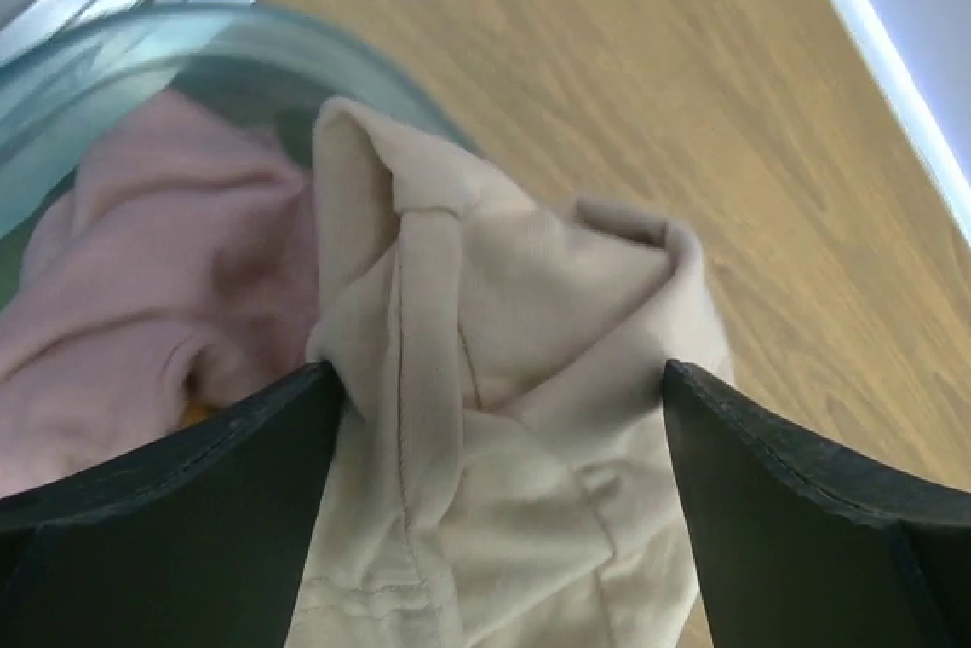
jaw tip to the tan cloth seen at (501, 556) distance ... 40 millimeters.
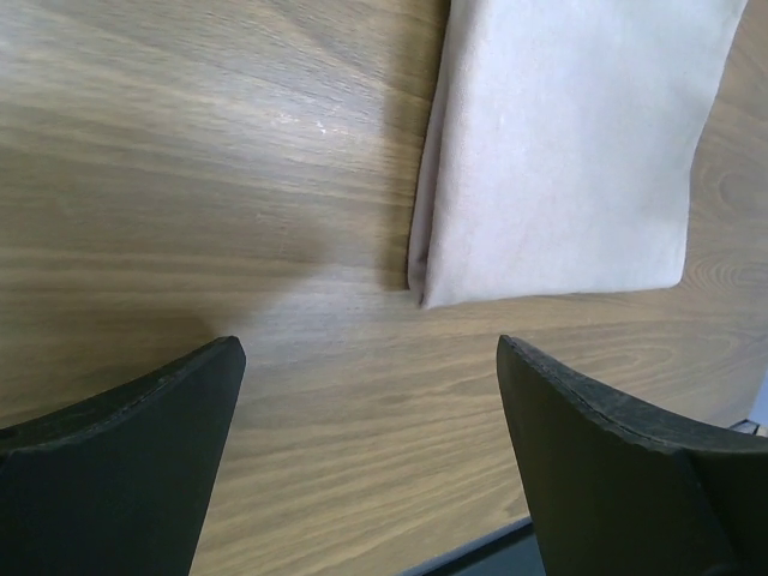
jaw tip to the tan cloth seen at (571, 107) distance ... 141 millimeters.
